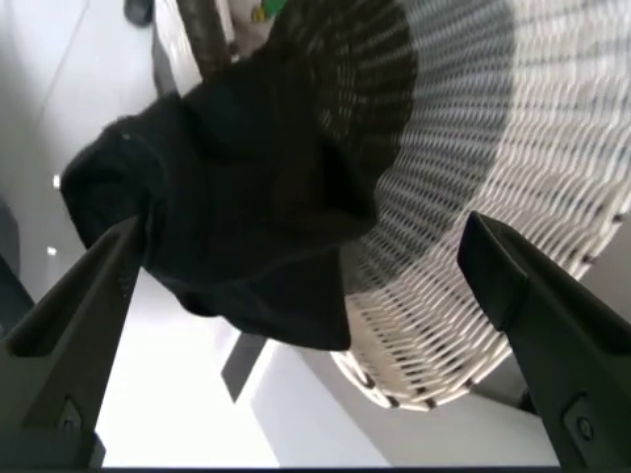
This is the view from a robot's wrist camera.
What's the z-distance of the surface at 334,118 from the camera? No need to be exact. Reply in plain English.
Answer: Somewhere near 62 cm.
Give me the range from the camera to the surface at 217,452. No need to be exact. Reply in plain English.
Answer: The depth is 73 cm.
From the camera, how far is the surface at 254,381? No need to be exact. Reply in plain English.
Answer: About 63 cm from the camera.
